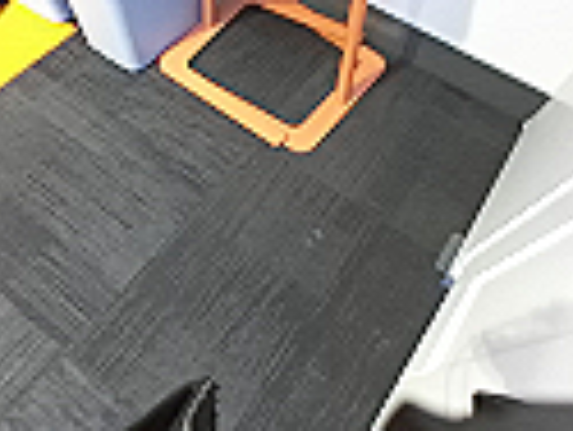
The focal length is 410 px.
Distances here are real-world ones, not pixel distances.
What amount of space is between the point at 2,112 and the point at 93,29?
304mm

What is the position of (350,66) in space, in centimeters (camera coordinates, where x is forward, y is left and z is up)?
(101.4, -15.4, 36.1)

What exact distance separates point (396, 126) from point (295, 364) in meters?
0.649

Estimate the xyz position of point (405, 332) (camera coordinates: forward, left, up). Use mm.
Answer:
(844, -242, -239)

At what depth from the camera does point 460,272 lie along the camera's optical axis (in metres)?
0.834

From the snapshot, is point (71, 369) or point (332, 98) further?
point (332, 98)

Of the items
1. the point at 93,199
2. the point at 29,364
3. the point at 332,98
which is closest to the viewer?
the point at 29,364

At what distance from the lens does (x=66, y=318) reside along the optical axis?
774mm

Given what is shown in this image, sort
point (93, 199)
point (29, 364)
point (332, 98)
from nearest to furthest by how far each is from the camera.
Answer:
point (29, 364)
point (93, 199)
point (332, 98)

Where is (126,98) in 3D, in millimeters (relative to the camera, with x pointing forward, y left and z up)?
(1031, 408, 297)

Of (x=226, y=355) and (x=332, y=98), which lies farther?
(x=332, y=98)

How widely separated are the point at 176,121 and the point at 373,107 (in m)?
0.510

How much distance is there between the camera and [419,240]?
37.12 inches

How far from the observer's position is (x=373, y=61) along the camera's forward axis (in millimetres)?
1157

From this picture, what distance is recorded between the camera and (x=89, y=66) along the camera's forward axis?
3.501 feet

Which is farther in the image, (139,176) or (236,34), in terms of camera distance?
(236,34)

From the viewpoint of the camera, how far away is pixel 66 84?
3.388 ft

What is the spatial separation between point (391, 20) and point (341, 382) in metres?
0.926

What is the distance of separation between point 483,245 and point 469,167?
12.03 inches

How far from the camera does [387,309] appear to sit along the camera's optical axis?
86.1 cm

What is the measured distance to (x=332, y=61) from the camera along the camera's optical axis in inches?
45.04

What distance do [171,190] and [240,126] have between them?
0.243m

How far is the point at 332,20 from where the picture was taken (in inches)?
47.12
